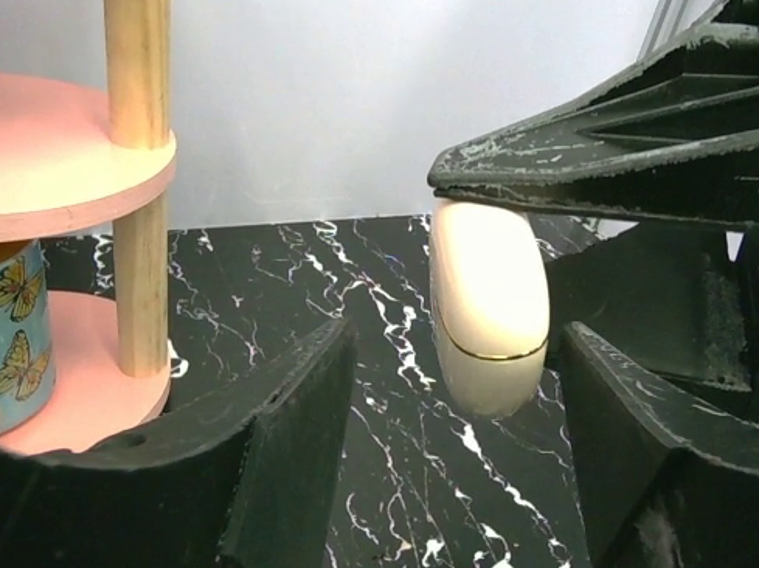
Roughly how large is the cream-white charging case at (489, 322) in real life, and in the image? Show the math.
True size ≈ 4.5 cm
Edges: (489, 207), (489, 416)
Size in pixels = 416 - 207 = 209 px
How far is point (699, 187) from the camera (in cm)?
11.8
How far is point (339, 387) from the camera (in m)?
0.132
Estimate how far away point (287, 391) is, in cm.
9.6
